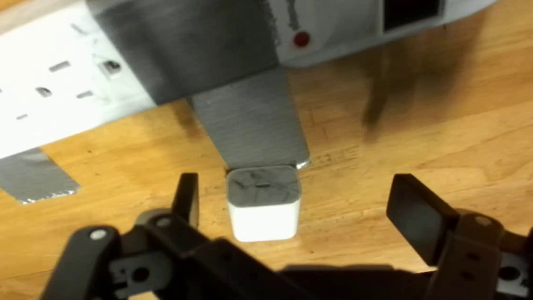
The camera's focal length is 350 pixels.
I'm curious how wide the charging adaptor is. (Unit: cm) -> 4.0 centimetres.
